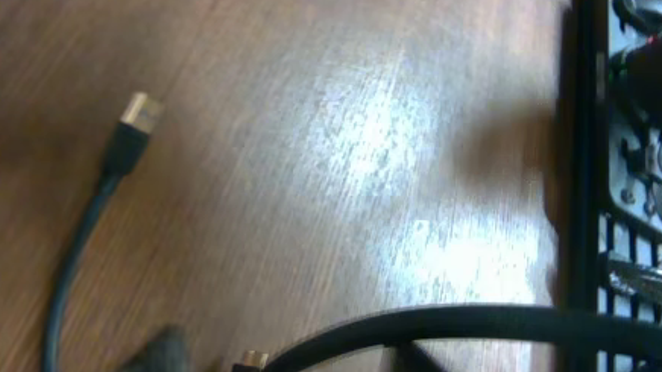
Q1. What is the depth value of point (588, 263)? Roughly is fine.
A1. 30 centimetres

Q2. Depth comparison between point (621, 135) and point (87, 210): which is farther?
A2. point (621, 135)

Q3. Measure point (564, 327) to point (588, 263), straight line. Roughly is fine.
A3. 24 centimetres

Q4. In this picture, how far from the camera is point (650, 216)? Roughly is fine.
A4. 32 centimetres

Q5. Between point (646, 193) and point (547, 368), which is further from where the shot was taken?
A5. point (646, 193)

Q6. what is distance of point (564, 327) to the camera
Roughly is fine.
A6. 9 centimetres

